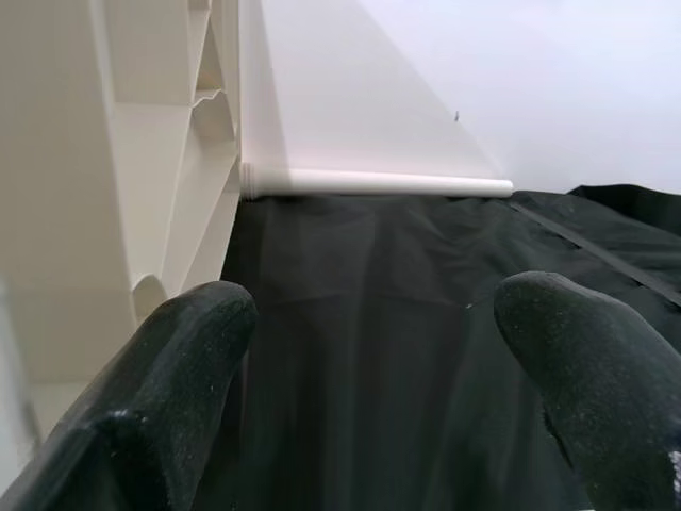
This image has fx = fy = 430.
> checking depth order, the surface at [368, 359] or the surface at [190, 473] nearer the camera?
[A] the surface at [190, 473]
[B] the surface at [368, 359]
A
